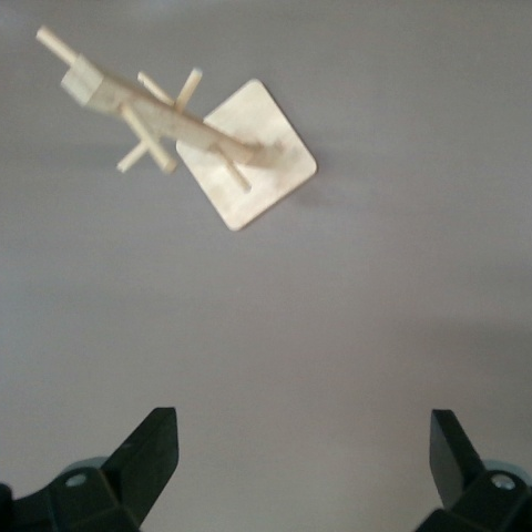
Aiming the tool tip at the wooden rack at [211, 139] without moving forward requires 126 mm to the left and 183 mm up.
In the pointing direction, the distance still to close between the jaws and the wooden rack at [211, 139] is 340 mm.
